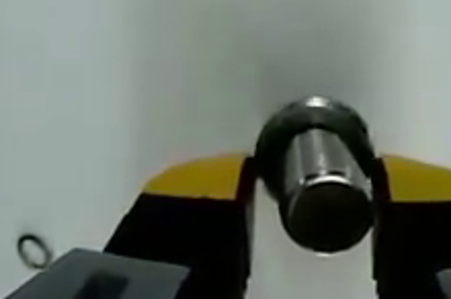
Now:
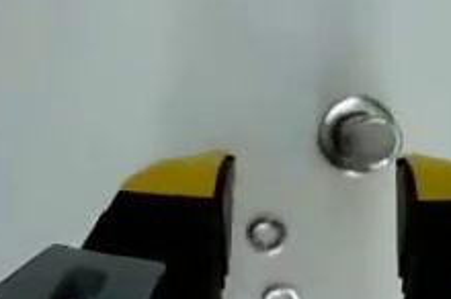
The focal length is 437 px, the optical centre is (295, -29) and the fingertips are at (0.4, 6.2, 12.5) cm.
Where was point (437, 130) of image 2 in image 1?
[437, 118]
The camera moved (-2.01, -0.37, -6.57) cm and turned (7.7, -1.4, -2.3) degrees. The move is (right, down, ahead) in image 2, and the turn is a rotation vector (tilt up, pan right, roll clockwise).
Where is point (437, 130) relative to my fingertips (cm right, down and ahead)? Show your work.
Same point in image 1: (437, 118)
Lens distortion: significant, but it mostly cancels in the depth
Corrected for the turn = (437, 118) rotated by (-7.7, 1.4, 2.3) degrees = (450, 195)
Disparity in y = 195 - 130 = 65 px
Pixels from centre = 195 - (-29) = 224 px
Depth = (focal length × move down - pixels from centre × move ahead) / disparity = (437 × (-0.37) - 224 × (-6.57)) / 65 = (-161.69 - (-1471.68)) / 65 = 1309.99 / 65 = 20.2 cm
Right of the camera ≈ 7.2 cm
Down from the camera ≈ 8.0 cm
From the fingertips = (right, down, depth) - fingertips = (7.2, 8.0, 20.2) - (0.4, 6.2, 12.5) = (6.8, 1.8, 7.7) cm
If I closed now, would that point be between the fingertips? no
